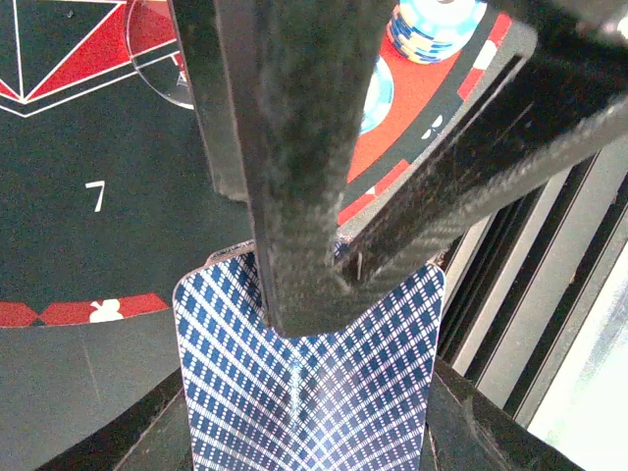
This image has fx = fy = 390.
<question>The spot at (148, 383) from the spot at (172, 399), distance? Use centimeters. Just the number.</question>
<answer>13.8</answer>
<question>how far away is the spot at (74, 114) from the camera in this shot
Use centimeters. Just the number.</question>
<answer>16.6</answer>
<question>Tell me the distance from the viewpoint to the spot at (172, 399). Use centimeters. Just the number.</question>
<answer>6.6</answer>
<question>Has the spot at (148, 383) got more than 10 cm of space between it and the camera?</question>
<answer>Yes</answer>
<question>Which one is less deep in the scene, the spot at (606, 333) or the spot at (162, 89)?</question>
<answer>spot at (162, 89)</answer>
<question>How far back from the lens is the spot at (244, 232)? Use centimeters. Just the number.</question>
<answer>18.0</answer>
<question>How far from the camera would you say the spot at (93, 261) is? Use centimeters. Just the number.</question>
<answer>17.4</answer>
